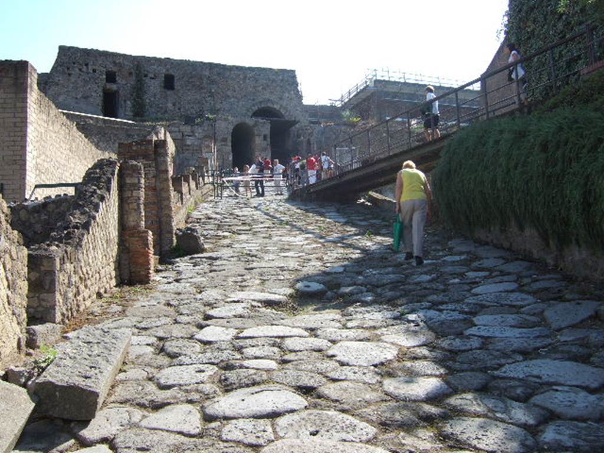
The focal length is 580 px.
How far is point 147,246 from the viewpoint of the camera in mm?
7070

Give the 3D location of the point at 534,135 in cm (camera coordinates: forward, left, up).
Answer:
(668, -269, 106)

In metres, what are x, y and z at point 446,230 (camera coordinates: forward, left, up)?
(9.79, -2.46, -0.08)

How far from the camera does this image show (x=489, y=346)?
4.15m

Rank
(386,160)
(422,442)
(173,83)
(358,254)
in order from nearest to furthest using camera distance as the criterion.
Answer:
(422,442)
(358,254)
(386,160)
(173,83)

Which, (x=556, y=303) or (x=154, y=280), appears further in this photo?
(x=154, y=280)

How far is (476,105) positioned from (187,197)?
116 ft

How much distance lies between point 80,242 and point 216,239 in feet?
16.7

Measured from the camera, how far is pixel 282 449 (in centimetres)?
266

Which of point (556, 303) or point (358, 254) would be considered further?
point (358, 254)

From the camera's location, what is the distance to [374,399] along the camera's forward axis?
3.23 meters

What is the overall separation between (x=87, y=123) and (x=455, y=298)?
813 inches

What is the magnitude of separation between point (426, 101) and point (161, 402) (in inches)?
411

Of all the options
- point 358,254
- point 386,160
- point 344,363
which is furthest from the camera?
point 386,160

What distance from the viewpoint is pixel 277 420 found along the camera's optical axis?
299 centimetres

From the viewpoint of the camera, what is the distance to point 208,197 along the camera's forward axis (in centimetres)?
1869

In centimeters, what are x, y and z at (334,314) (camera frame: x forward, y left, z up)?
(534, -30, -82)

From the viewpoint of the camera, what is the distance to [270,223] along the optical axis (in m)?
12.7

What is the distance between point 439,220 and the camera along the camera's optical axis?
10.3 metres

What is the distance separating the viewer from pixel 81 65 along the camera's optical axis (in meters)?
33.0

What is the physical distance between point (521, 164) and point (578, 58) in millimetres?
5987

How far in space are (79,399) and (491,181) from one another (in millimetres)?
5968
